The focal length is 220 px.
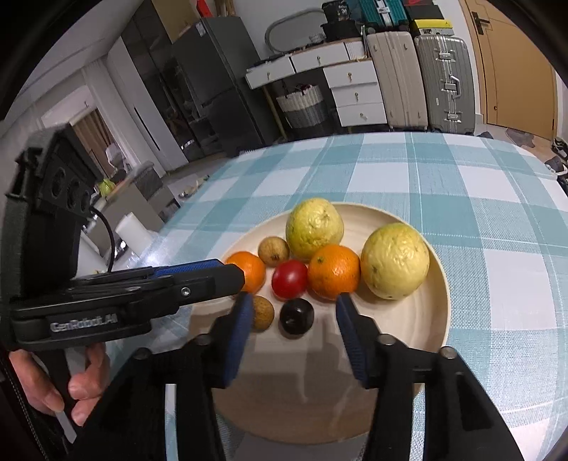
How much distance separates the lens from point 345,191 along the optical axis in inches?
10.08

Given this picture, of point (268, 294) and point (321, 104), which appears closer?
point (268, 294)

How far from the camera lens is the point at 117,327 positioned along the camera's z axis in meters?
0.09

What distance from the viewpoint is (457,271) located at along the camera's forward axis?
0.467 ft

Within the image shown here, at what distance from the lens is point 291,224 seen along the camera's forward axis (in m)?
0.17

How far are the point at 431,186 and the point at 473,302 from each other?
151 mm

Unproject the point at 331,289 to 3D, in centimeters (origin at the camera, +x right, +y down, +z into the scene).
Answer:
(2.6, 3.1, 14.9)

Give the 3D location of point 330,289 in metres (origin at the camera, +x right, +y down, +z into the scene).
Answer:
(0.025, 0.031, 0.149)

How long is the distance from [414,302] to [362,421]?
0.09 metres

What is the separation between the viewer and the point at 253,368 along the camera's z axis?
0.14m

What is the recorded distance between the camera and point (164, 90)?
1.76 m

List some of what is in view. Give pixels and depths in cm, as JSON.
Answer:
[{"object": "dark plum", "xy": [296, 316], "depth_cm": 14.0}, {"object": "cream plate", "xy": [419, 319], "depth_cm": 12.8}, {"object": "red tomato", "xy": [289, 278], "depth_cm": 16.4}]

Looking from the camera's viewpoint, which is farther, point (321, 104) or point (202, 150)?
point (202, 150)

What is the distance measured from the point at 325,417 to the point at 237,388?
7.0cm

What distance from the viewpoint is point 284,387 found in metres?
0.13

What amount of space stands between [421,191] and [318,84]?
1.66m

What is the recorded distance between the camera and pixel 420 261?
0.12 m

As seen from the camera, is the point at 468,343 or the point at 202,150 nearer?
the point at 468,343
